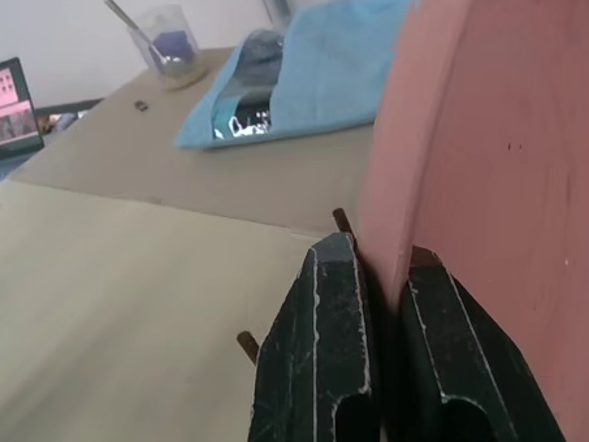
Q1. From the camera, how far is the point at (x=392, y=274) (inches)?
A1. roughly 2.9 inches

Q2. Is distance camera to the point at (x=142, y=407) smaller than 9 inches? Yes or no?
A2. no

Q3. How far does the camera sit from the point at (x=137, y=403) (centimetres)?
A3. roughly 37.8 centimetres

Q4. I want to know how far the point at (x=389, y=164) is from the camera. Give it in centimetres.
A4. roughly 7.6 centimetres

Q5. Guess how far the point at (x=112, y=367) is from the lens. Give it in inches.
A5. roughly 16.3 inches

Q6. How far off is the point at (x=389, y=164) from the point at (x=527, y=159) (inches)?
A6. roughly 3.8 inches

